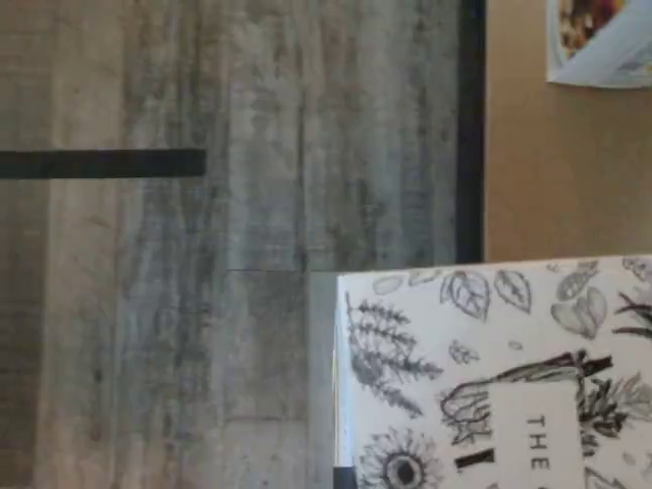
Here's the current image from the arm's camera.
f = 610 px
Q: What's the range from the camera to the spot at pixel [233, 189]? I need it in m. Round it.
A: 0.41 metres
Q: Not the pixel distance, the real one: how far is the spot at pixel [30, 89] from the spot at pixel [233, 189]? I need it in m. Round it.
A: 0.15 metres
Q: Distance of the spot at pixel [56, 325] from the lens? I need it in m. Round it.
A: 0.40 metres
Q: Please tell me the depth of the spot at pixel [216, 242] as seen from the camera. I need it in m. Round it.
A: 0.41 metres
